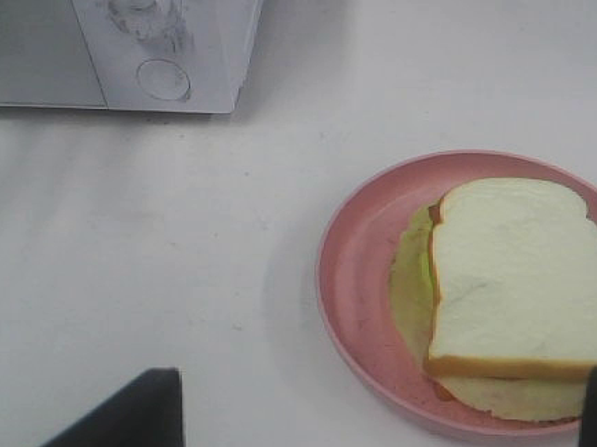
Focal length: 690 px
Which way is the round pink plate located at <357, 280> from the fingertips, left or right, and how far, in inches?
0.4 inches left
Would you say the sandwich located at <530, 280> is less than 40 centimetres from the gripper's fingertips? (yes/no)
yes
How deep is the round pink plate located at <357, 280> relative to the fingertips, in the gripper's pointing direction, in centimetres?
28.9 centimetres
